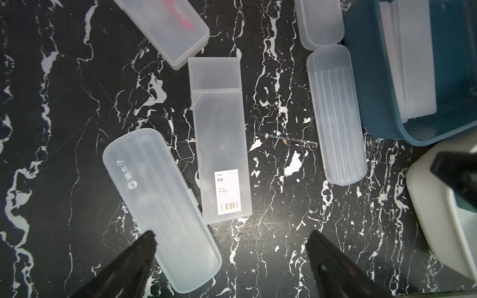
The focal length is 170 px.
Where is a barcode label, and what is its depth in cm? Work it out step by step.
Location: (227, 186)
Endpoints: (226, 170), (229, 212)
Span in pixels = sqrt((229 - 226)^2 + (212 - 170)^2) = 42 px
Physical span ≈ 5.4 cm
Distance = focal length * physical span / span in pixels = 170 * 5.4 / 42 = 21.9 cm
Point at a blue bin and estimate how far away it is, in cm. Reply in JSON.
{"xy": [370, 87], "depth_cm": 26.1}
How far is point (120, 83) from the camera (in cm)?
21.9
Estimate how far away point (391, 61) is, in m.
0.282
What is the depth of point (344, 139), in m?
0.286
